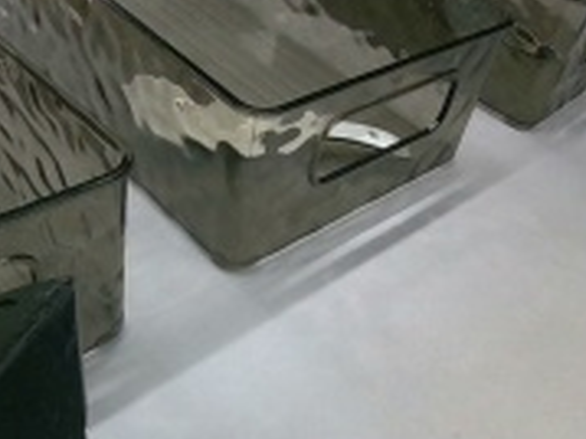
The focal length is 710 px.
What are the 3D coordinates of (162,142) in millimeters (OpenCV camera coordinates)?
(-51, -29, 278)

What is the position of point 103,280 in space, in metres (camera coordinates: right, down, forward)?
(-0.060, 0.019, 0.222)

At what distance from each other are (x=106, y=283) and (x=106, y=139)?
0.046 metres

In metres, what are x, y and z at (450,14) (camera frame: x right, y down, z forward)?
(0.073, -0.095, 0.338)

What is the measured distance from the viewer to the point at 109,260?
21.8cm

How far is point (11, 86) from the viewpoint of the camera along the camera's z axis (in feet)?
0.805

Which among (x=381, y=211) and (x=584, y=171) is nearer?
(x=381, y=211)

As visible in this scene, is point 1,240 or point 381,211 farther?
point 381,211

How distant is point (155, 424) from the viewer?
0.226 m

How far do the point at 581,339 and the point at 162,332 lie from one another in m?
0.167

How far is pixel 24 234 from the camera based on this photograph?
0.185 meters

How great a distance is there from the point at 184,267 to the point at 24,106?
0.083 meters

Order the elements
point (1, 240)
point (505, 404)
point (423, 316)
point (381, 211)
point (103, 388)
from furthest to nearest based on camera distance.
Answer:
point (381, 211)
point (423, 316)
point (505, 404)
point (103, 388)
point (1, 240)

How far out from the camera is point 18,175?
10.80 inches

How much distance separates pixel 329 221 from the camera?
305 mm

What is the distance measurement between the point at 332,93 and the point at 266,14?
0.207 m

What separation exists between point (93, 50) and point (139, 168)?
0.050 m

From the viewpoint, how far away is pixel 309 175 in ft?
0.885

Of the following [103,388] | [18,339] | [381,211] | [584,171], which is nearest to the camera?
[18,339]

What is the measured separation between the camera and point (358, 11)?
0.380 meters

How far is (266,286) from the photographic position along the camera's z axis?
27.8cm

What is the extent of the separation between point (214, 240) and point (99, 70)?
0.086 meters

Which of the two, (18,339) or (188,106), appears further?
(188,106)
